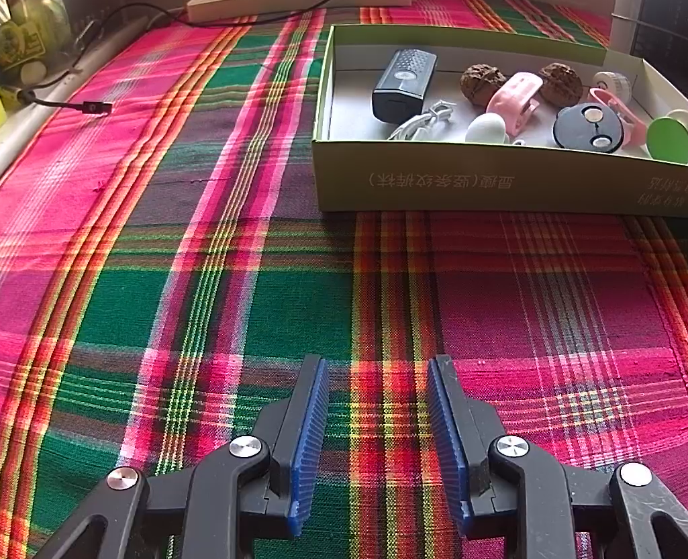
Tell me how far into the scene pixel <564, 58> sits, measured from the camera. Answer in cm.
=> 23.5 centimeters
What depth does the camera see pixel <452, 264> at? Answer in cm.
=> 15.5 centimeters
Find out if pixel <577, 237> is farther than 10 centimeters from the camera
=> yes
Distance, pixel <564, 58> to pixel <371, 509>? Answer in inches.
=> 11.8 inches
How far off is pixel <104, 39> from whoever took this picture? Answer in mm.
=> 401 millimeters
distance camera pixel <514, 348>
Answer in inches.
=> 5.2 inches
